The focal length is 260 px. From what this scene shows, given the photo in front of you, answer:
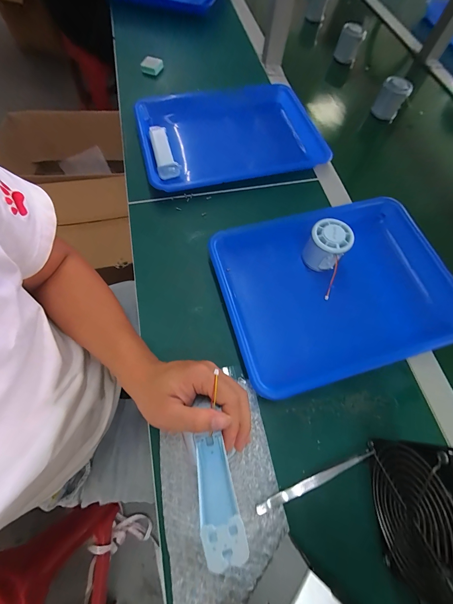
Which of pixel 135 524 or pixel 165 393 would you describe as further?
pixel 135 524

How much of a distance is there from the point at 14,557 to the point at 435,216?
1.412 m

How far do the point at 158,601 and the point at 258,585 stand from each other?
0.849m

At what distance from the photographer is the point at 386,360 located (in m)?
0.330

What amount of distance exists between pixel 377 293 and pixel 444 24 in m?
0.723

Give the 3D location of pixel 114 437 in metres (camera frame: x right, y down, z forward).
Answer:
(-0.181, 0.218, 0.417)

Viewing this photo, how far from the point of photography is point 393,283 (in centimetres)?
39.6

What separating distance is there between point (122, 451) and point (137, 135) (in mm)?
567

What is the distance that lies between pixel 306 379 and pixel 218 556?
19.9 cm

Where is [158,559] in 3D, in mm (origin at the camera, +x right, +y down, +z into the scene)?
(-219, 825, 828)

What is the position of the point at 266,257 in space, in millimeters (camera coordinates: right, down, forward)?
(64, -72, 414)

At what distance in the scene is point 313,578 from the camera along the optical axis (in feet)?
0.654

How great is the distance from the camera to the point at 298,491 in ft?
0.937

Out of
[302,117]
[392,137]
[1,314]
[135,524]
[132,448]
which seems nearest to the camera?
[1,314]

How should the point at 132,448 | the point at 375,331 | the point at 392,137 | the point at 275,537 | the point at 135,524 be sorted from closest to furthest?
the point at 275,537, the point at 375,331, the point at 132,448, the point at 392,137, the point at 135,524

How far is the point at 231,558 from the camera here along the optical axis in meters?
0.157

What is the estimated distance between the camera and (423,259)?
0.391 meters

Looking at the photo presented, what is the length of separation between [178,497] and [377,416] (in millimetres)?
252

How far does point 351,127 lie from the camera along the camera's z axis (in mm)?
674

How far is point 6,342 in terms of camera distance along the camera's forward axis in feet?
0.736

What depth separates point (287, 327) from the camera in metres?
0.375

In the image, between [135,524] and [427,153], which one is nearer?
[427,153]

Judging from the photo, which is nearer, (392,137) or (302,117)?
(302,117)
